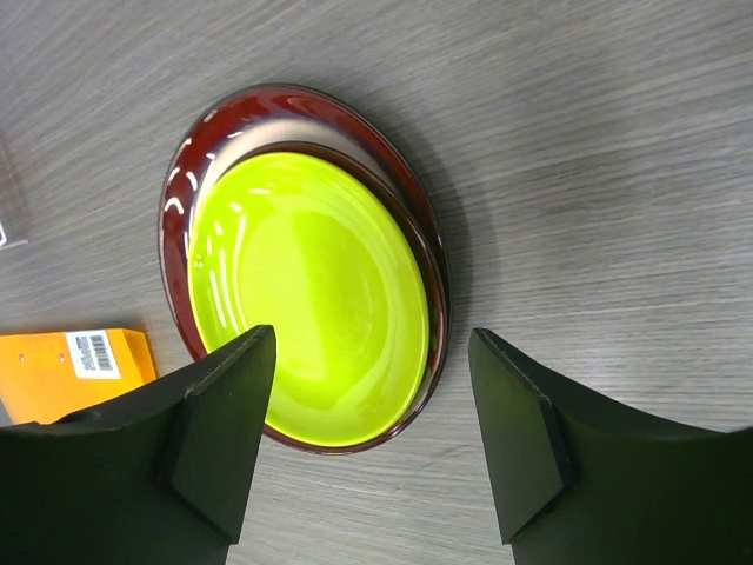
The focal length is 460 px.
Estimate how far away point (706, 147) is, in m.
0.160
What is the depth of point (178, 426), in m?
0.079
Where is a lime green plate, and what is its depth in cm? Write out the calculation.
Pixel: (297, 250)
Endpoints: (217, 181), (404, 411)
Apparent span = sqrt((404 - 217)^2 + (411 - 181)^2) = 296 px
Actual span: about 14.7 cm
Depth = focal length * actual span / apparent span = 460 * 14.7 / 296 = 22.8 cm
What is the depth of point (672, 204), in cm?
16.9
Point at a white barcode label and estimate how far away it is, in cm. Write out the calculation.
Pixel: (92, 358)
Endpoints: (85, 332), (99, 378)
Apparent span = sqrt((99 - 85)^2 + (378 - 332)^2) = 48 px
Actual span: about 4.1 cm
Depth = focal length * actual span / apparent span = 460 * 4.1 / 48 = 39.3 cm
